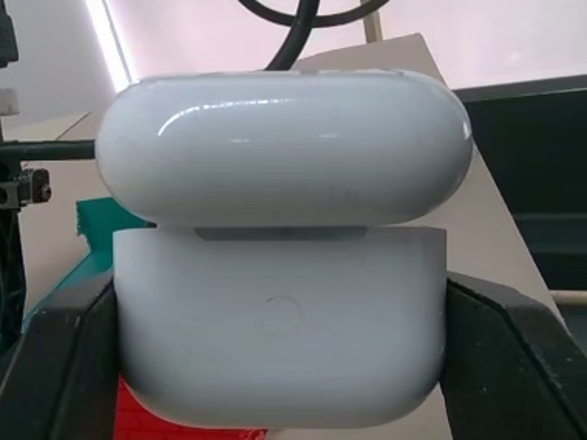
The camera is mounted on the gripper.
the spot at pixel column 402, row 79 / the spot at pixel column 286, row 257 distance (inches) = 1
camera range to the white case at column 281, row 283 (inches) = 3
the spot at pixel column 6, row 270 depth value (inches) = 9
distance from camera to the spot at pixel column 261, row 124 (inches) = 3
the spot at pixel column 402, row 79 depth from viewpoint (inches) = 3
